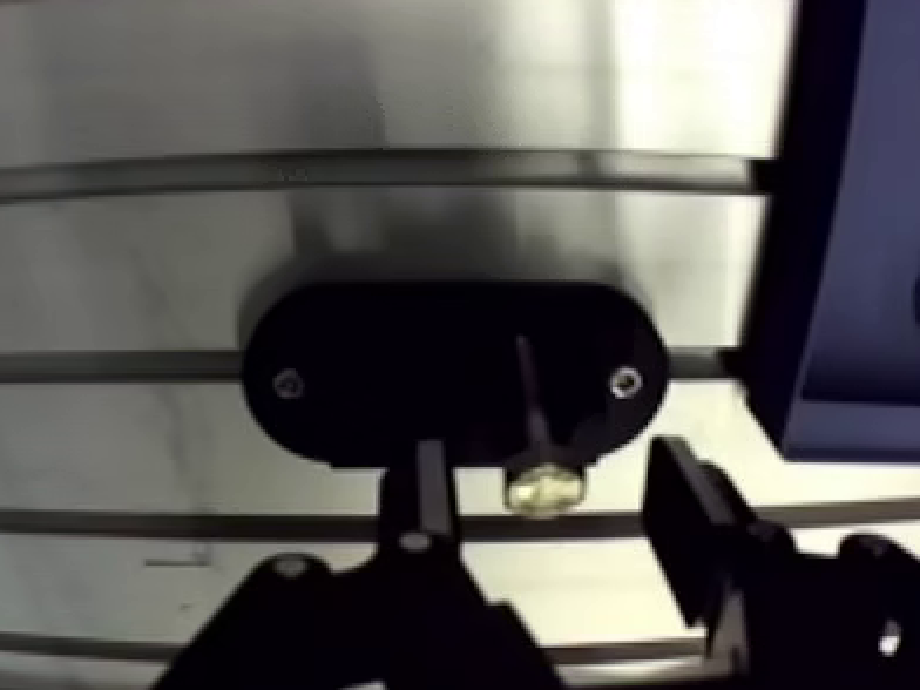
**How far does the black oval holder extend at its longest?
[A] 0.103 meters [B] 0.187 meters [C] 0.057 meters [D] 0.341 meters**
A

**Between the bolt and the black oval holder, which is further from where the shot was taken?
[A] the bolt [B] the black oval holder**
B

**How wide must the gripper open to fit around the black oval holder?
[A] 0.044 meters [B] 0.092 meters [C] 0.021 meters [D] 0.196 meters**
A

